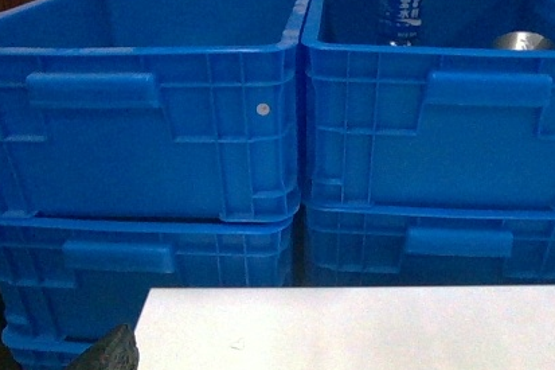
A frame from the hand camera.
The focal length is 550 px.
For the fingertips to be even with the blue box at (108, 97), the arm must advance 13.2 inches.
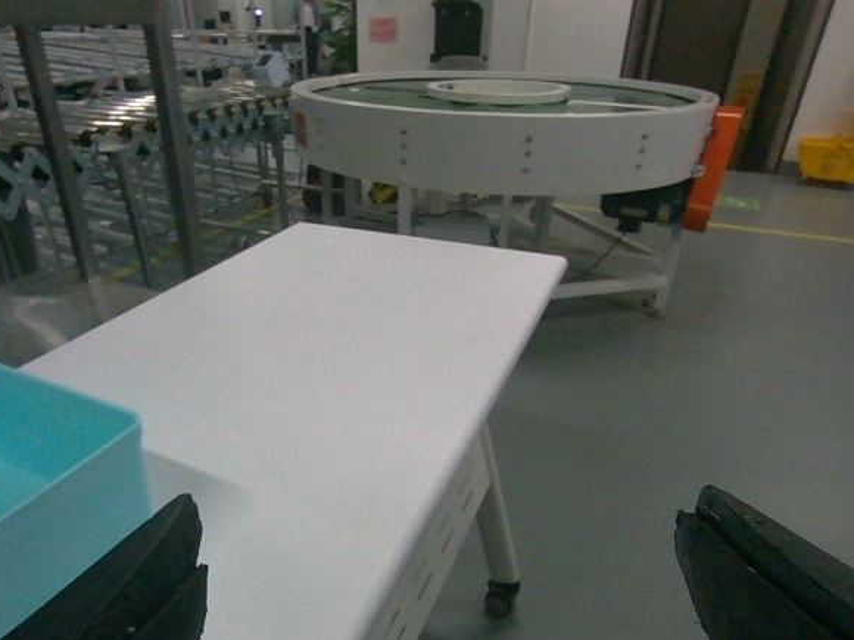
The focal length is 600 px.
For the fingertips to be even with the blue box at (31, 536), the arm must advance 6.1 inches.
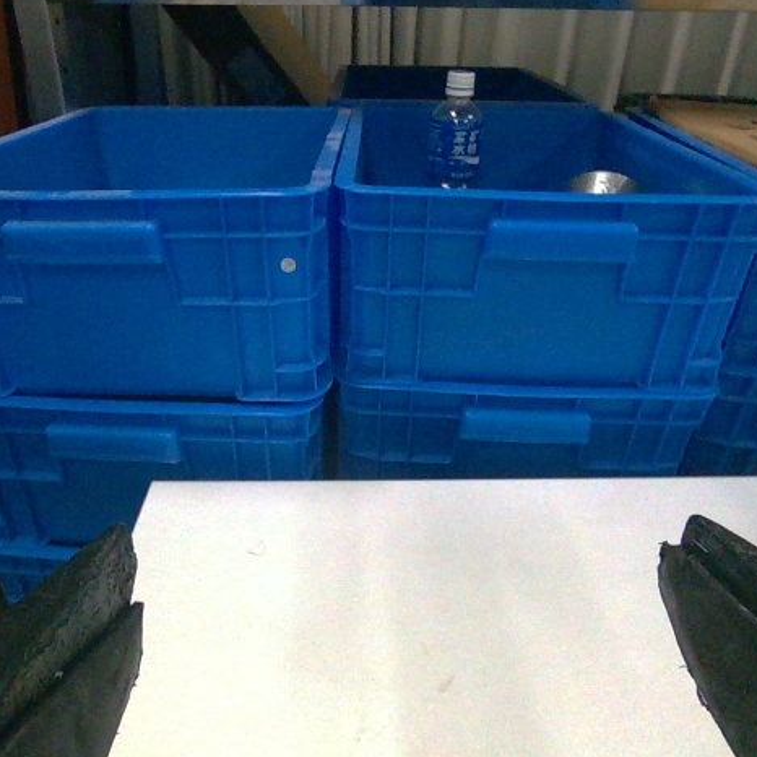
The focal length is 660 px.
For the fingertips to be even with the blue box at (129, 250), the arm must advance 13.2 inches.
